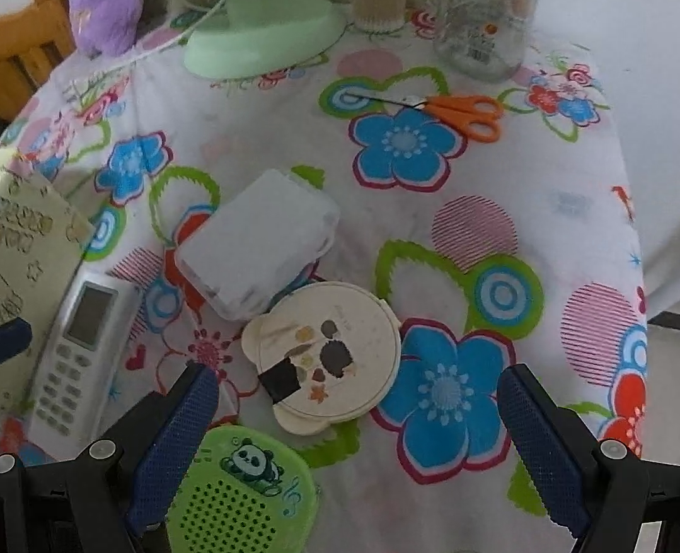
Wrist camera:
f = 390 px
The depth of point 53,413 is 0.175m.
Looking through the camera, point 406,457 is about 0.173m away.
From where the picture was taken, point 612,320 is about 0.191m away.
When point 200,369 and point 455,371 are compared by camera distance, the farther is point 455,371.
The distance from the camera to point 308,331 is 0.198m.
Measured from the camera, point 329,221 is 0.210m away.
